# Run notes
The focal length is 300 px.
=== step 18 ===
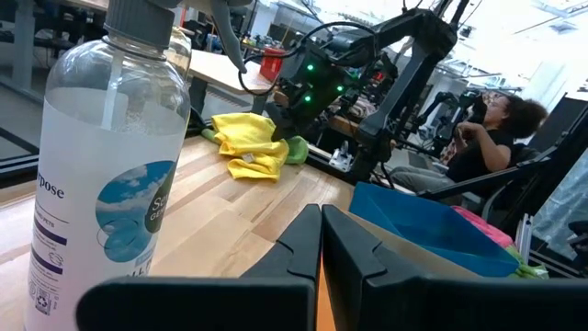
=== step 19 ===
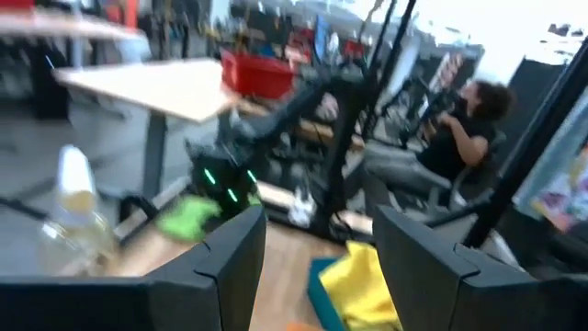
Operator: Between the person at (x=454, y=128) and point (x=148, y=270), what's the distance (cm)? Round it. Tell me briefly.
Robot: Approximately 193 cm.
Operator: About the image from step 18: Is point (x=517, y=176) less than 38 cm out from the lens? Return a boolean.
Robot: False
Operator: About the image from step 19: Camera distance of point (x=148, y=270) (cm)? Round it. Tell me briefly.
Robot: Somewhere near 55 cm.
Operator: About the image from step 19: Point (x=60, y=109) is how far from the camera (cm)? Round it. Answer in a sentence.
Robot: It's 289 cm away.
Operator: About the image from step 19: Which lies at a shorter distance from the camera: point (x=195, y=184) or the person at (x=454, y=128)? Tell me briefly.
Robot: Point (x=195, y=184), it seems.
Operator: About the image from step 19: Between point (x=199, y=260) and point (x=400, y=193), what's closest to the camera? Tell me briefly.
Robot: Should be point (x=199, y=260).
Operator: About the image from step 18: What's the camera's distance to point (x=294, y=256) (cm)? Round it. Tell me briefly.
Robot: Approximately 7 cm.
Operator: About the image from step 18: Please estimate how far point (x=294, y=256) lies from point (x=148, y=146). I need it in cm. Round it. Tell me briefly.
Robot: ~13 cm
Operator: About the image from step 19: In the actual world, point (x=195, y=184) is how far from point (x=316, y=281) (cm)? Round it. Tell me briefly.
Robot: Straight line: 29 cm.
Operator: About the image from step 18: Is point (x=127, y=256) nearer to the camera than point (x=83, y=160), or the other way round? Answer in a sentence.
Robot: That's point (x=83, y=160).
